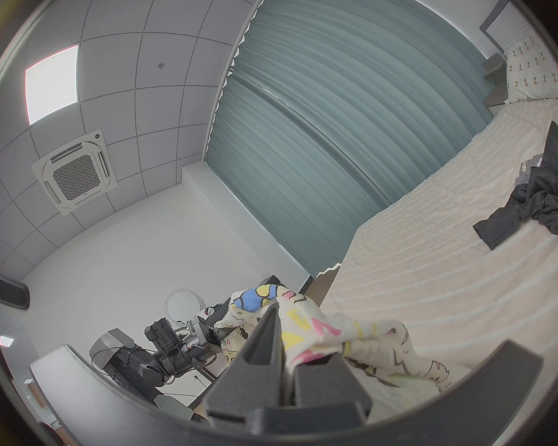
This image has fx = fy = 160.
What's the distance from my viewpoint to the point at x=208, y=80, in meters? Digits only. 1.55
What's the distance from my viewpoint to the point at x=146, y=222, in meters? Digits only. 2.11
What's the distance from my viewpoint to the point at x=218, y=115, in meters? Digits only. 2.06
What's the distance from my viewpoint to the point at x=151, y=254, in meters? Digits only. 1.94
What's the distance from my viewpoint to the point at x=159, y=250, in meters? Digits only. 2.03
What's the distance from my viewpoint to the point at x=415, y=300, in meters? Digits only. 0.37
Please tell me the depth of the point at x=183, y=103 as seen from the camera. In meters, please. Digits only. 1.59
